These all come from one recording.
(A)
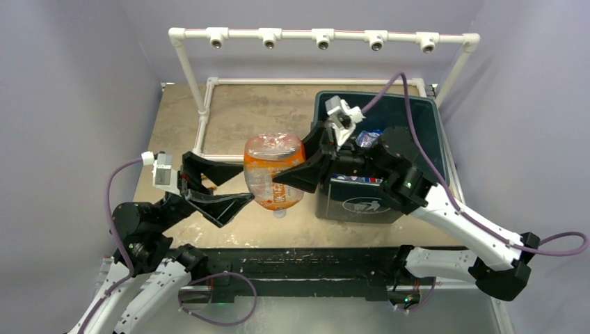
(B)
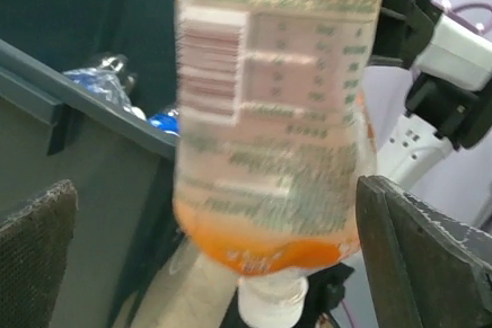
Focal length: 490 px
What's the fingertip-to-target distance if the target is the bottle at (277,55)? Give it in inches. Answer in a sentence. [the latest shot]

The bottle at (277,55) is 1.7 inches away.

